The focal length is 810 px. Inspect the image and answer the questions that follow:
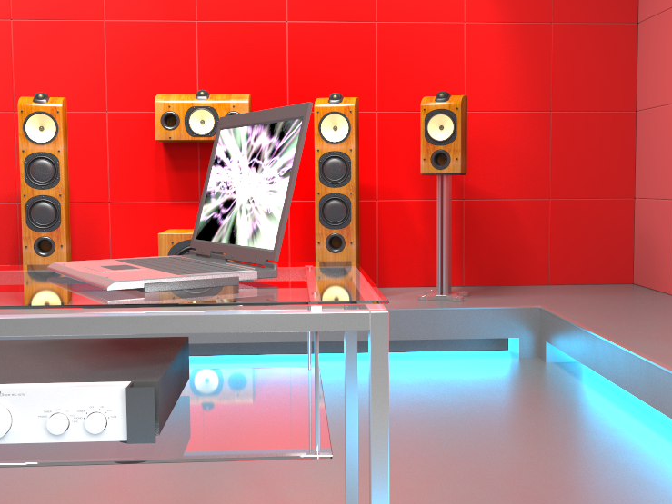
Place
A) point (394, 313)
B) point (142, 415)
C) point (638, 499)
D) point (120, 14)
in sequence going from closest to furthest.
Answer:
point (142, 415) → point (638, 499) → point (394, 313) → point (120, 14)

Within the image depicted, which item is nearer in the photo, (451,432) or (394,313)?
(451,432)

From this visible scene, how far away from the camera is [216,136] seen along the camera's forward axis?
1.56 m

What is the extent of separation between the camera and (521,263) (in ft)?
15.3

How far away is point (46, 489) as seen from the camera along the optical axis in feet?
7.40

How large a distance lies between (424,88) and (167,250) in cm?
171

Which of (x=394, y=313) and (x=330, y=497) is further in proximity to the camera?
(x=394, y=313)

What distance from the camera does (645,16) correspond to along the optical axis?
448cm

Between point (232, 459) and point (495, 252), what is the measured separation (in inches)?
146

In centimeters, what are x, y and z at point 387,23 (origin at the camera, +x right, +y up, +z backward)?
(29, 128, -450)

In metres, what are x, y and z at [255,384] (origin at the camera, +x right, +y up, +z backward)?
(-0.15, -0.24, -1.47)

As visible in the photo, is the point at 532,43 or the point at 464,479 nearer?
the point at 464,479

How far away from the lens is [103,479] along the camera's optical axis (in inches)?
91.7

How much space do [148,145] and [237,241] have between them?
3.26 meters

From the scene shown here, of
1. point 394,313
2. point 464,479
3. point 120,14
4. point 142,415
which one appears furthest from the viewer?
point 120,14

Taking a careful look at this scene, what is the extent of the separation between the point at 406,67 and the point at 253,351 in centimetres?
181

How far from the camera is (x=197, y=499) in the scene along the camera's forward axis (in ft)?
7.14

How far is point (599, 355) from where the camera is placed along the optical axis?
312 centimetres

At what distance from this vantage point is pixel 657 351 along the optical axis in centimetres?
282

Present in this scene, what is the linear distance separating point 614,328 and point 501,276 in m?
1.39

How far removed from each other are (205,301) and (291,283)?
207 mm

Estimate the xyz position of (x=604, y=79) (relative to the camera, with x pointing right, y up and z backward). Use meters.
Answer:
(1.53, 0.99, -4.59)

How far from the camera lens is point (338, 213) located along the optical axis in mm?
4030
